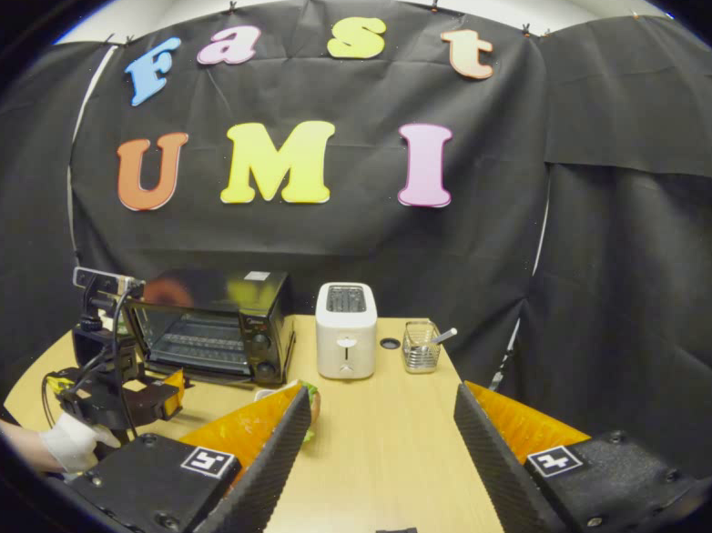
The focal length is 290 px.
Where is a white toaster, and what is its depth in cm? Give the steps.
Location: (346, 307)
Edges: (316, 330), (375, 330)
Size in the image = 375 - 316 = 59 px
Real size: about 11.5 cm
Depth = focal length * real size / size in the image = 290 * 11.5 / 59 = 56.5 cm
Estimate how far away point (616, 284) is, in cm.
55.6
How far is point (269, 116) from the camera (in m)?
0.770
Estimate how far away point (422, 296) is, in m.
0.973
